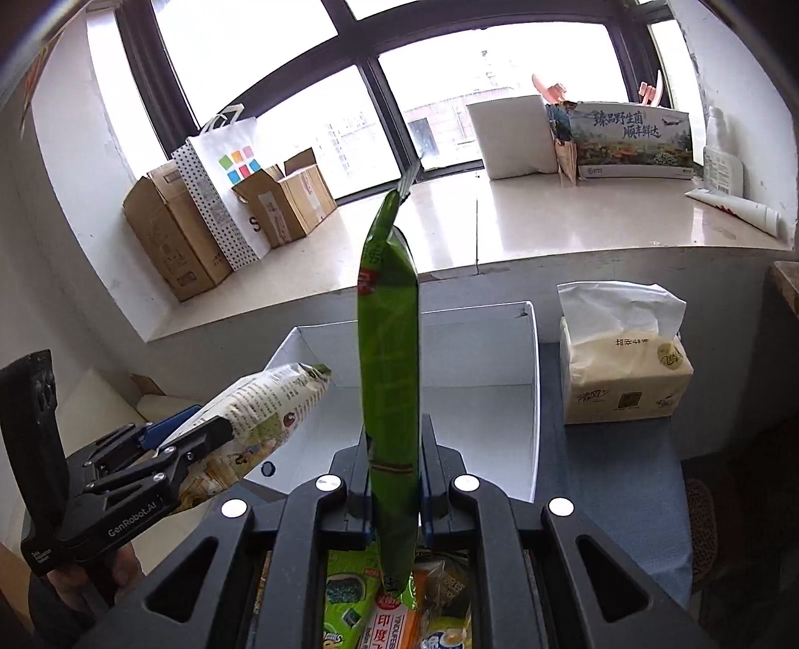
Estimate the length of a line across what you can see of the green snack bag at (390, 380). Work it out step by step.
Real size: about 1.3 cm
Edge pixels: (361, 380), (419, 380)
Apparent size = 419 - 361 = 58 px
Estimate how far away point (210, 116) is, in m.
0.727
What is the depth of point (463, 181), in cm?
63.7
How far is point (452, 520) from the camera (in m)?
0.067
